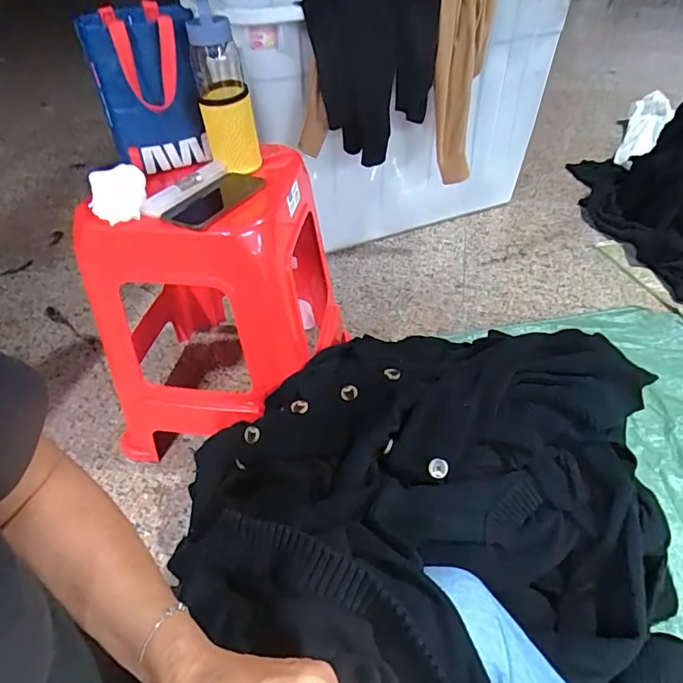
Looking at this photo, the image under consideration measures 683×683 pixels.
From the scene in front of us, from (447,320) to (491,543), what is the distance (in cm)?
66.6

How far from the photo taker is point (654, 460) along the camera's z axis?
913 mm

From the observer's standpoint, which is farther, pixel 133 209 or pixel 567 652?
pixel 133 209

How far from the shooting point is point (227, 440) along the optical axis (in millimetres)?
790

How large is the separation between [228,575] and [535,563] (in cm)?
42.6

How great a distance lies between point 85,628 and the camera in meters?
0.326

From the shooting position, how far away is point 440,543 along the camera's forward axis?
24.53 inches

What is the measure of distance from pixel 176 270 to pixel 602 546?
2.253ft

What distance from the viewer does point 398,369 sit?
0.837 meters

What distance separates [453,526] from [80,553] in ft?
1.482

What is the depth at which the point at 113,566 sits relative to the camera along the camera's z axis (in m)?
0.327

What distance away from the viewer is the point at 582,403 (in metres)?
0.675

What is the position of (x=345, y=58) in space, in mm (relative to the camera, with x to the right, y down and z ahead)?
(9, -550, 968)

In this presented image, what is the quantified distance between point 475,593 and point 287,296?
0.483 m

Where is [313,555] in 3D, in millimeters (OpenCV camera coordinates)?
(-25, 191, 444)

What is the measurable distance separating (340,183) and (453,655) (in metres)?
1.004

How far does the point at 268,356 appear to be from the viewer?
31.46 inches

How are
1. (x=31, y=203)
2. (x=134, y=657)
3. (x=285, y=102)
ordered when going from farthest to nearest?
(x=31, y=203), (x=285, y=102), (x=134, y=657)

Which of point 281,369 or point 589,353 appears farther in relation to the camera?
point 281,369

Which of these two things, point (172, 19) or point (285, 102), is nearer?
point (172, 19)

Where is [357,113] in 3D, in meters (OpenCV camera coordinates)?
(0.034, -0.479, 1.044)

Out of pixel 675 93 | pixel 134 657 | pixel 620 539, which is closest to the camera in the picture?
pixel 134 657

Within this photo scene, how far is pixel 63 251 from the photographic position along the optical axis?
1482mm
